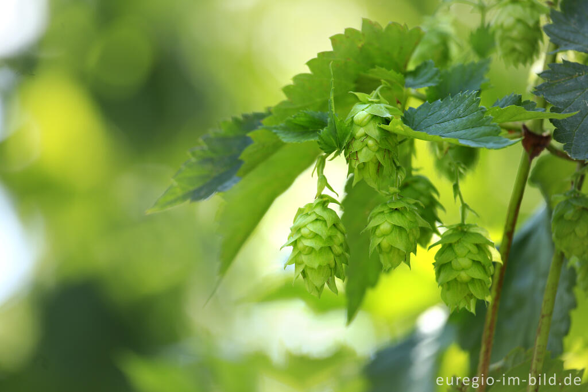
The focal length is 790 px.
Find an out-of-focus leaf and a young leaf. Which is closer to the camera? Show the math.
Out-of-focus leaf: pixel (523, 297), depth ≈ 36.7 cm
Young leaf: pixel (347, 68), depth ≈ 29.3 cm
Compare the depths: 29.3 < 36.7
Closer to the camera: young leaf
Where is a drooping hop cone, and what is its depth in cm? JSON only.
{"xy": [318, 245], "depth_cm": 26.1}
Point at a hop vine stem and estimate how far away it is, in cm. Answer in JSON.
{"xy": [507, 240], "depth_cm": 28.3}
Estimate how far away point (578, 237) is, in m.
0.28
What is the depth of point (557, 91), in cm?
26.8
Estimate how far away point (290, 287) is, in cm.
49.7
